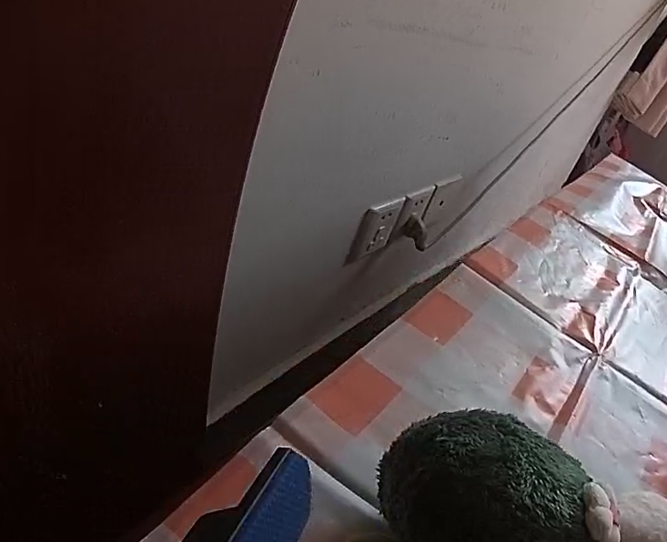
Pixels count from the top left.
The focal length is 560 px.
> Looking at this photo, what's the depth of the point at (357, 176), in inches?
Maybe 26.1 in.
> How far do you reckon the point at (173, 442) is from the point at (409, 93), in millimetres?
Roughly 476 mm in a straight line.
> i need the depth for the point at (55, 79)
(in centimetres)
15.0 cm from the camera.
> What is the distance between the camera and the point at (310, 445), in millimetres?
The depth is 291 mm.
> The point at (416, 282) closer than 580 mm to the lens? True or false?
false
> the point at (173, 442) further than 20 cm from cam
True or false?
true
